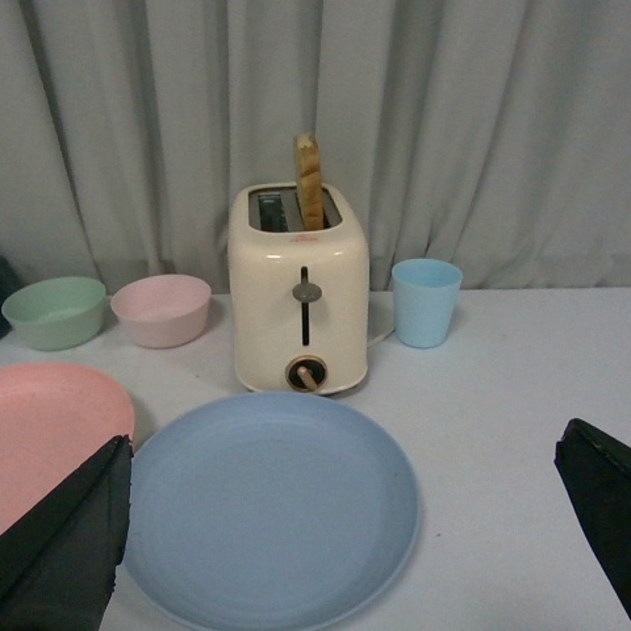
TCP aim correction toward the blue plate at (x=275, y=512):
Left by 0.5 in, down by 10.2 in
fingers to the blue plate at (x=275, y=512) forward along the tool axis:
7.9 in
